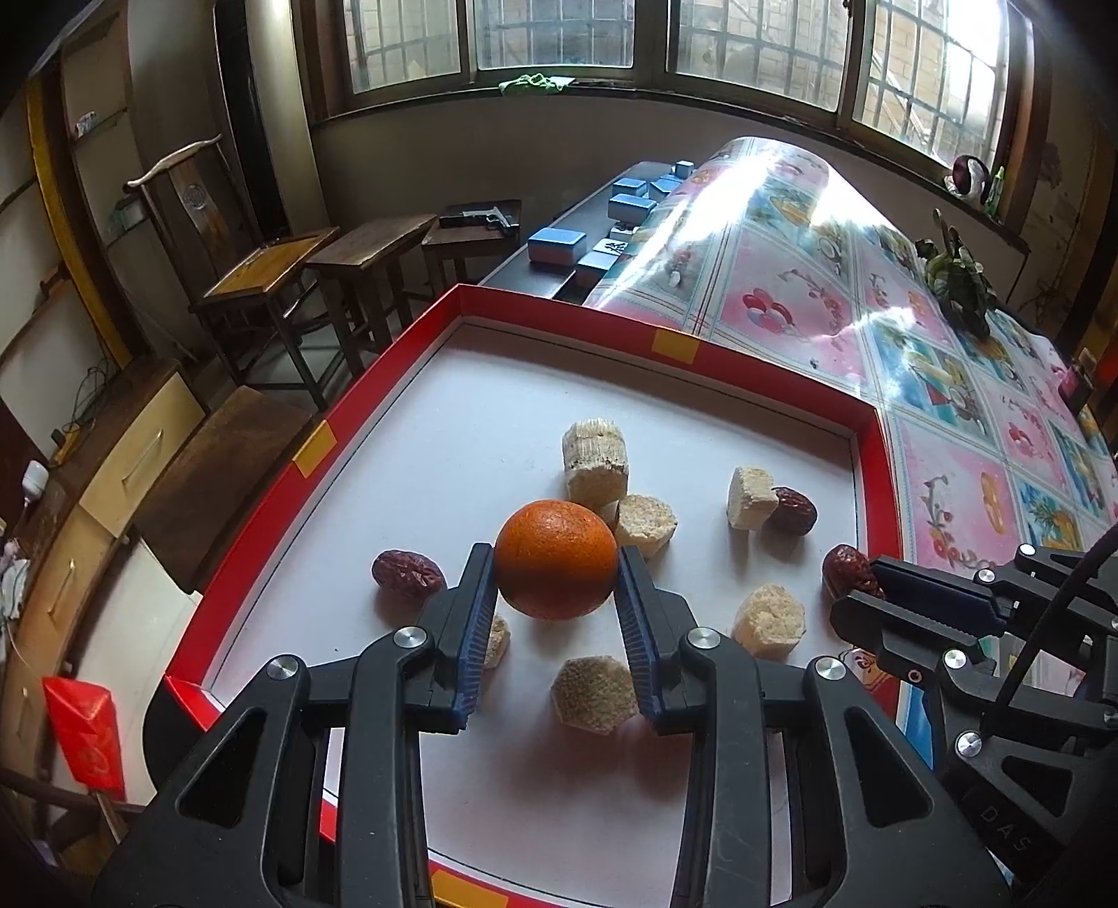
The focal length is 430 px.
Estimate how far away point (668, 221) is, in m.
0.32
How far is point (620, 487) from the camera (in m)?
0.17
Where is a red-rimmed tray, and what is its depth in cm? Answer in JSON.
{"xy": [444, 436], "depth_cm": 20.6}
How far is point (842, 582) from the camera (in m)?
0.14
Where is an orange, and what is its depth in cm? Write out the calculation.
Pixel: (553, 553)
Endpoints: (494, 560), (616, 560)
Span in the image = 616 - 494 = 122 px
Actual span ≈ 3.2 cm
Depth = focal length × actual span / span in the image = 430 × 3.2 / 122 = 11.3 cm
